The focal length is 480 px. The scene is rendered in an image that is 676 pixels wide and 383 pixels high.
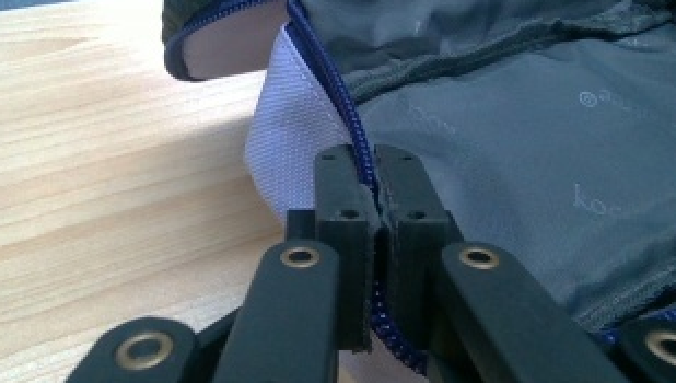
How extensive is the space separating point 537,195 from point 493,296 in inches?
3.49

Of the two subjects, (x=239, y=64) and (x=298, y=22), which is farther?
(x=239, y=64)

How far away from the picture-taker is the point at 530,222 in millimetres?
139

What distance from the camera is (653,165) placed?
16.0 centimetres

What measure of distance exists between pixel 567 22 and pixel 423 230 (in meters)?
0.147

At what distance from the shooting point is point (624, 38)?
0.190 metres

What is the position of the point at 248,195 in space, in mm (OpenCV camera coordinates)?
(-44, 2, 234)

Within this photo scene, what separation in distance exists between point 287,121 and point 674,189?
0.414ft

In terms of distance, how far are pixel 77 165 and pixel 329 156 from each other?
0.173 metres

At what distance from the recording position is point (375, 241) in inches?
3.57

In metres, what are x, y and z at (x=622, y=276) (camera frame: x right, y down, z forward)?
(0.078, 0.024, 0.131)

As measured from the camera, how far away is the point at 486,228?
13.7 centimetres

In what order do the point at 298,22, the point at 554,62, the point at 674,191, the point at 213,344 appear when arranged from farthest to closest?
1. the point at 554,62
2. the point at 674,191
3. the point at 298,22
4. the point at 213,344

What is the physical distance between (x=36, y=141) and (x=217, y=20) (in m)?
0.144

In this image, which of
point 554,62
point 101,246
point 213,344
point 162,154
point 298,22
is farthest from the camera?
point 162,154

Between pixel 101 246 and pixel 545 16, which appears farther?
pixel 101 246

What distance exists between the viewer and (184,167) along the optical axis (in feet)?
0.778

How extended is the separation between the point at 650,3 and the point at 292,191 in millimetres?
171

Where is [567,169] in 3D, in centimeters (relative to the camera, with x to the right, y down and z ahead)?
(7.4, -0.7, 15.4)

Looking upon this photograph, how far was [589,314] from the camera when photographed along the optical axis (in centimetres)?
12.4

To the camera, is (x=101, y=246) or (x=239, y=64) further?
(x=101, y=246)

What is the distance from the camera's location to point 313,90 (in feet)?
0.390

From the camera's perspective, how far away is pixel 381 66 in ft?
0.555
